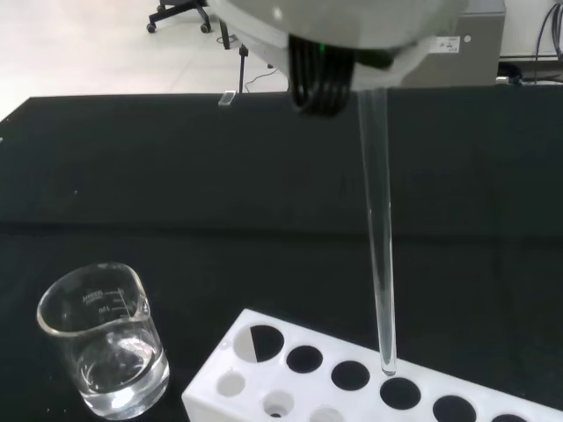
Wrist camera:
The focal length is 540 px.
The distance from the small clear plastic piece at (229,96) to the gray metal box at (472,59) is 154.0 cm.
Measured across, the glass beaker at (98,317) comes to 6.7 cm.
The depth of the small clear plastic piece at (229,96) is 83.2 cm.
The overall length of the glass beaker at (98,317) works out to 11.4 cm.
